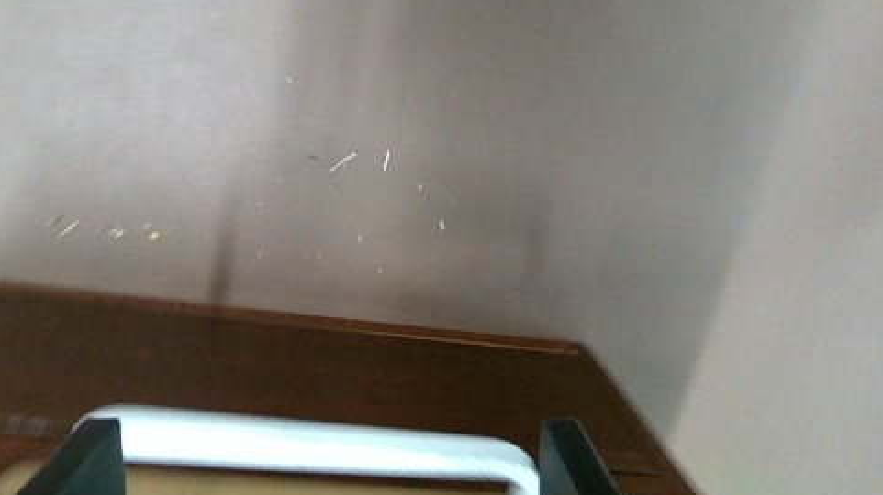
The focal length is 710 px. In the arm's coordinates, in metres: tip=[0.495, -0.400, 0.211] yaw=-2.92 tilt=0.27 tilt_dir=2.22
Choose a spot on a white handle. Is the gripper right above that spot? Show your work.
White handle: at (186, 437)
Where the gripper would land: (310, 164)
Gap right in the image: about -0.049 m
Gap up in the image: about -0.052 m
Image right, in the arm's axes = (cos(yaw), sin(yaw)) = (cos(-2.92), sin(-2.92)) = (-0.976, -0.220)
Image up, in the arm's axes = (-sin(yaw), cos(yaw)) = (0.220, -0.976)
Move = gap right * image right + gap up * image up = -0.049 * (-0.976, -0.220) + (-0.052) * (0.220, -0.976) = (0.036, 0.062) m
Target = tip + move = (0.495, -0.400) + (0.036, 0.062) = (0.531, -0.338) m
Length of the move = sqrt(0.036^2 + 0.062^2) = 0.072 m
Lined up (within 0.02 m)? 0.072 >= 0.02, so no
